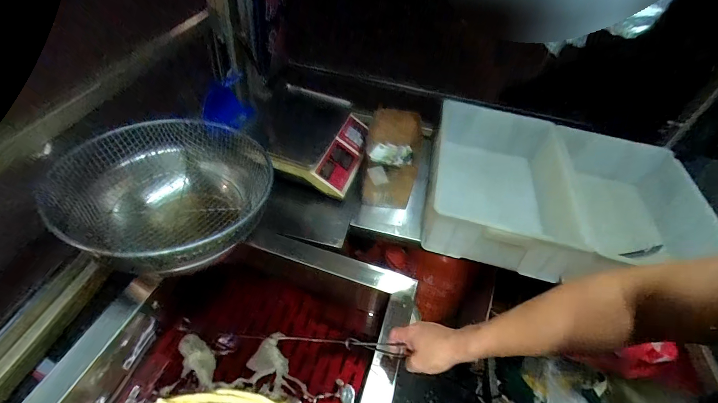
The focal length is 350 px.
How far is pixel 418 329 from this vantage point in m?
0.56

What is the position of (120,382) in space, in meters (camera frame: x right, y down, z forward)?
(-0.443, 0.336, 0.643)

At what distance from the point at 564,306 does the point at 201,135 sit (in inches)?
30.27

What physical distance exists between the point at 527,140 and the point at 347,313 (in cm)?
73.3

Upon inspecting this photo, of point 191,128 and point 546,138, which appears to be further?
point 546,138

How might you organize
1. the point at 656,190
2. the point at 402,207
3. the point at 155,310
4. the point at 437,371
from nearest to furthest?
1. the point at 437,371
2. the point at 155,310
3. the point at 402,207
4. the point at 656,190

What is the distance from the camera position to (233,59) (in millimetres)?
1102

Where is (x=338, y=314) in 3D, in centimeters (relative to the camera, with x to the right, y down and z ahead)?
(-4.8, 26.2, 80.0)

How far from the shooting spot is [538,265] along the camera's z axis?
0.79m

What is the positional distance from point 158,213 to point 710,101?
4.366 ft

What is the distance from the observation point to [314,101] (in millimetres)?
1080

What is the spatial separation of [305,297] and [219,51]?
78.0cm

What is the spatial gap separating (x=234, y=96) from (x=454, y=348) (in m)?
0.99

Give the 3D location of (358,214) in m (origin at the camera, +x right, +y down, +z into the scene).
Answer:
(-0.002, 0.033, 0.890)

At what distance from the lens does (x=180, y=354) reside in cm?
69.4

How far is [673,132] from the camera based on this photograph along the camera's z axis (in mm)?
940

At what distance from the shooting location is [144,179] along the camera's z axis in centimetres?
76.1

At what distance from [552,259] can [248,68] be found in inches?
42.71

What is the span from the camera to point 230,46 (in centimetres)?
108.1

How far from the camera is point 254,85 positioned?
117.4cm

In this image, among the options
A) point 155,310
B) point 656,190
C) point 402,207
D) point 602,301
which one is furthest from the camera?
point 656,190

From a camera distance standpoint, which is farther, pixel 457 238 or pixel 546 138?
pixel 546 138
